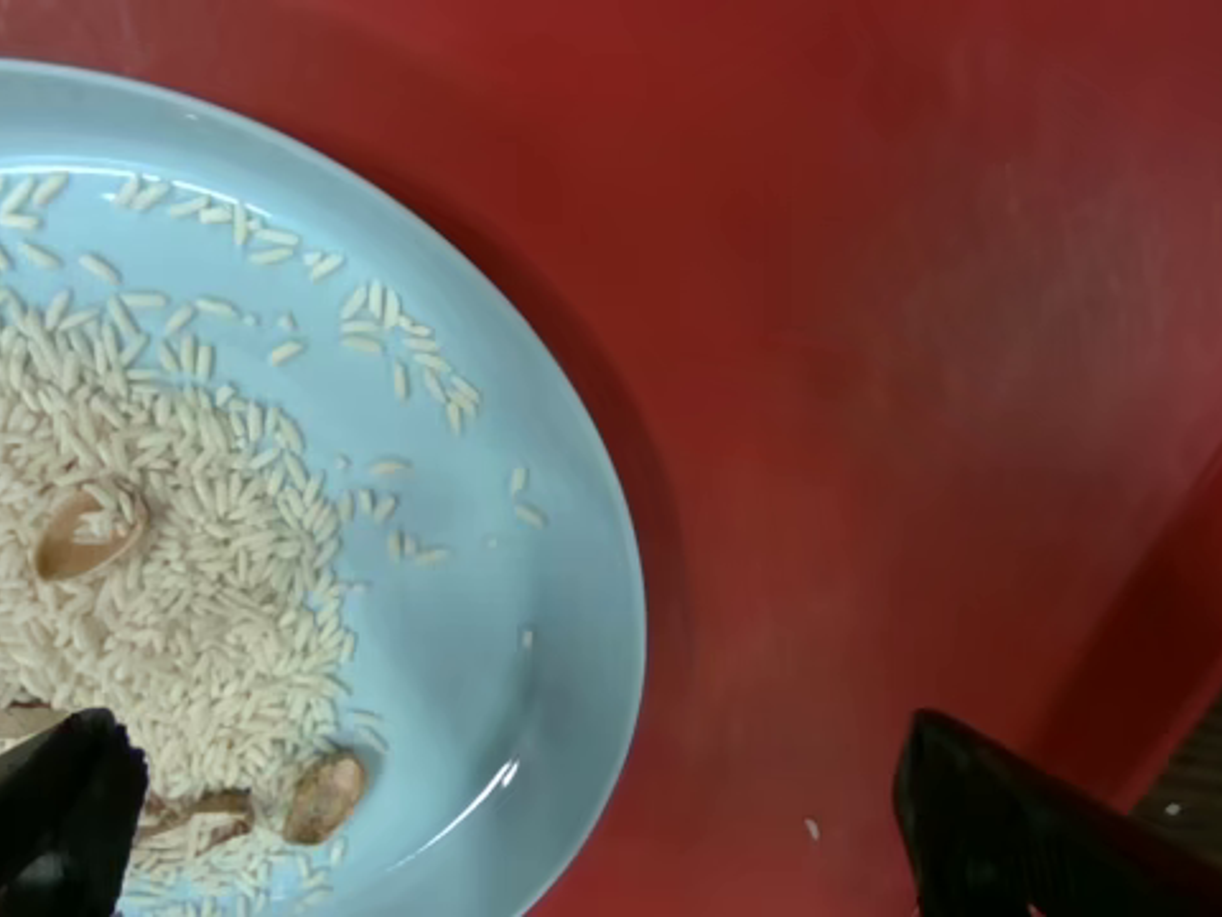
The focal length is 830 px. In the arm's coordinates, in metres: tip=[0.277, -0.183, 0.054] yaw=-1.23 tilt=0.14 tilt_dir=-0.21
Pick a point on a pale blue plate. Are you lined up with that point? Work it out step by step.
Pale blue plate: at (507, 714)
Spot straight below the gripper: (492, 546)
Gap right in the image ≈ 0.003 m
Gap up in the image ≈ -0.037 m
Image right, in the arm's axes = (cos(yaw), sin(yaw)) = (cos(-1.23), sin(-1.23)) = (0.334, -0.942)
Image up, in the arm's axes = (-sin(yaw), cos(yaw)) = (0.942, 0.334)
Move = gap right * image right + gap up * image up = 0.003 * (0.334, -0.942) + (-0.037) * (0.942, 0.334) = (-0.034, -0.015) m
New position = tip + move = (0.277, -0.183) + (-0.034, -0.015) = (0.243, -0.198) m
Distance to move = sqrt((-0.034)^2 + (-0.015)^2) = 0.037 m
Lined up (within 0.02 m)? 0.037 >= 0.02, so no
